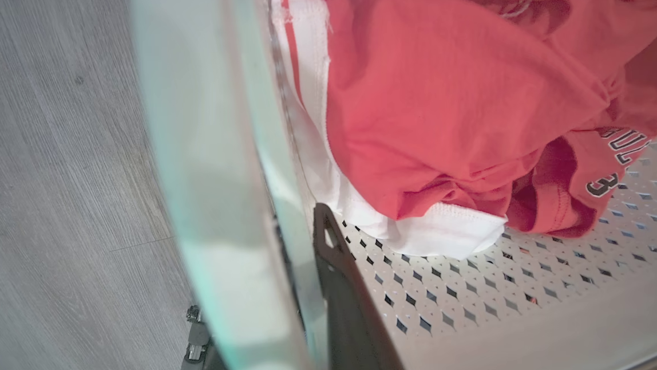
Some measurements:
**Question:** What's the camera's distance to point x=40, y=196?
**Answer:** Approximately 13.8 in.

**Question:** How far is point x=613, y=146 from where the picture was taken?
**Answer:** Approximately 7.0 in.

**Question:** How far off is point x=600, y=101 from whoever took this picture?
**Answer:** Approximately 4.9 in.

**Question:** Distance of point x=40, y=196 relative to point x=573, y=152?
**Answer:** Approximately 22.6 in.

**Question:** Is point x=573, y=152 nearer to the point the photo was taken from than point x=43, y=85?
**Answer:** Yes.

**Question:** Estimate, in the real 3D scene, the distance from point x=600, y=101 to point x=613, y=146.
**Answer:** Approximately 3.1 in.

**Question:** In three-dimensional space, how far apart are point x=43, y=85 and point x=155, y=200?
**Answer:** Approximately 7.6 in.

